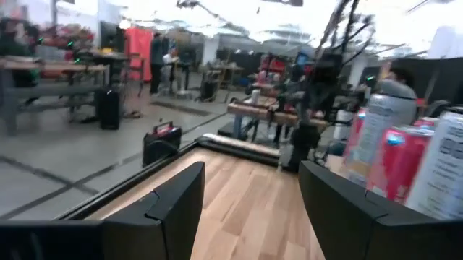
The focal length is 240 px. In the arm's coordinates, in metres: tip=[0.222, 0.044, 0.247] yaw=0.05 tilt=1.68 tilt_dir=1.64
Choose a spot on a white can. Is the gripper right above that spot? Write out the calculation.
White can: at (435, 198)
Where the gripper would land: below the picture
Gap right in the picture ≈ 0.142 m
Gap up in the picture ≈ 0.051 m
Picture right, in the arm's axes = (cos(yaw), sin(yaw)) = (cos(0.05), sin(0.05)) = (0.999, 0.050)
Picture up, in the arm's axes = (-sin(yaw), cos(yaw)) = (-0.050, 0.999)
Move = gap right × picture right + gap up × picture up = 0.142 × (0.999, 0.050) + 0.051 × (-0.050, 0.999) = (0.139, 0.058) m
Target = tip + move = (0.222, 0.044) + (0.139, 0.058) = (0.361, 0.102) m
Distance to move = √(0.139² + 0.058²) = 0.151 m
Lined up (within 0.02 m)? 0.151 ≥ 0.02, so no
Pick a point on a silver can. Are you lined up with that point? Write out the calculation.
Silver can: at (391, 107)
Where the gripper would land: below the picture
Gap right in the picture ≈ 0.205 m
Gap up in the picture ≈ 0.219 m
Picture right, in the arm's axes = (cos(yaw), sin(yaw)) = (cos(0.05), sin(0.05)) = (0.999, 0.050)
Picture up, in the arm's axes = (-sin(yaw), cos(yaw)) = (-0.050, 0.999)
Move = gap right × picture right + gap up × picture up = 0.205 × (0.999, 0.050) + 0.219 × (-0.050, 0.999) = (0.194, 0.229) m
Target = tip + move = (0.222, 0.044) + (0.194, 0.229) = (0.416, 0.273) m
Distance to move = √(0.194² + 0.229²) = 0.300 m
Lined up (within 0.02 m)? 0.300 ≥ 0.02, so no
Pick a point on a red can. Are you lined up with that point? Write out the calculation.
Red can: at (406, 139)
Where the gripper would land: below the picture
Gap right in the picture ≈ 0.178 m
Gap up in the picture ≈ 0.141 m
Picture right, in the arm's axes = (cos(yaw), sin(yaw)) = (cos(0.05), sin(0.05)) = (0.999, 0.050)
Picture up, in the arm's axes = (-sin(yaw), cos(yaw)) = (-0.050, 0.999)
Move = gap right × picture right + gap up × picture up = 0.178 × (0.999, 0.050) + 0.141 × (-0.050, 0.999) = (0.171, 0.150) m
Target = tip + move = (0.222, 0.044) + (0.171, 0.150) = (0.393, 0.194) m
Distance to move = √(0.171² + 0.150²) = 0.227 m
Lined up (within 0.02 m)? 0.227 ≥ 0.02, so no
